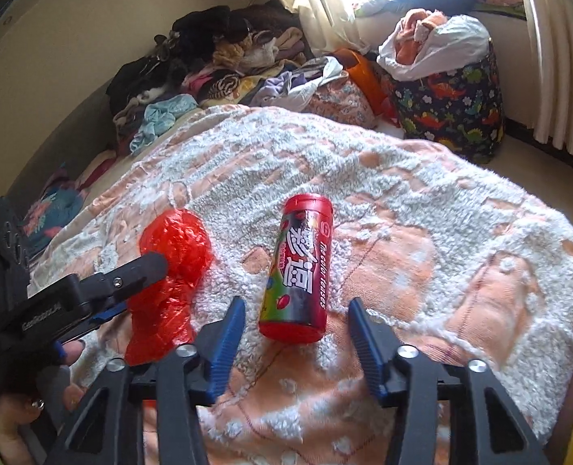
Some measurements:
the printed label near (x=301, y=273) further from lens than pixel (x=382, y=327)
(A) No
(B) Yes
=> B
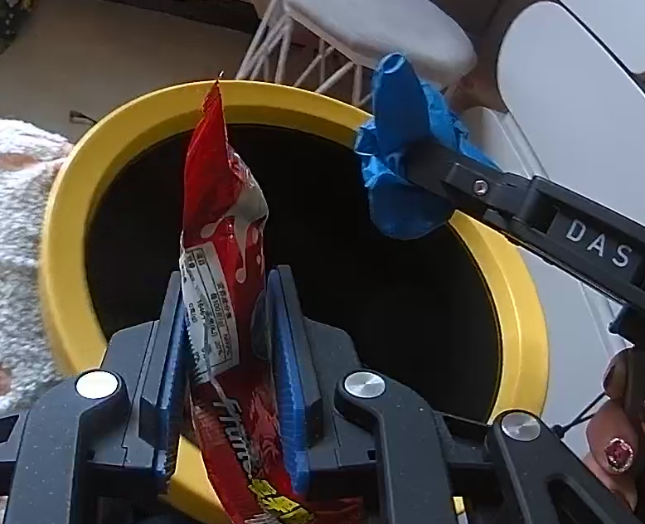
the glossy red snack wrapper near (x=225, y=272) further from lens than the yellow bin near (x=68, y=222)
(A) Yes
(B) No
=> B
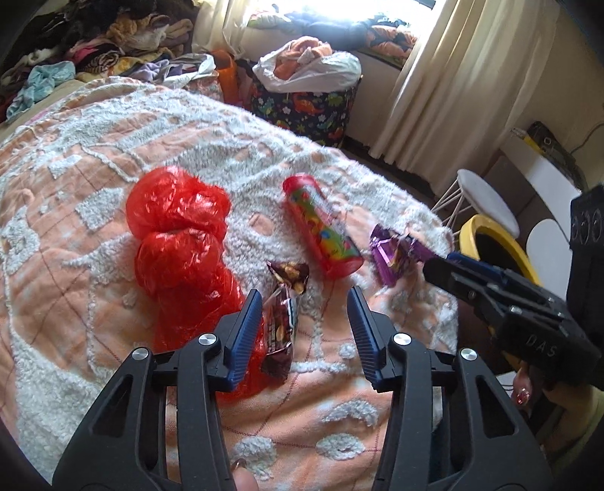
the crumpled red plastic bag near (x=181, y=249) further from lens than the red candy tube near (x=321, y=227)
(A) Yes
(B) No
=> B
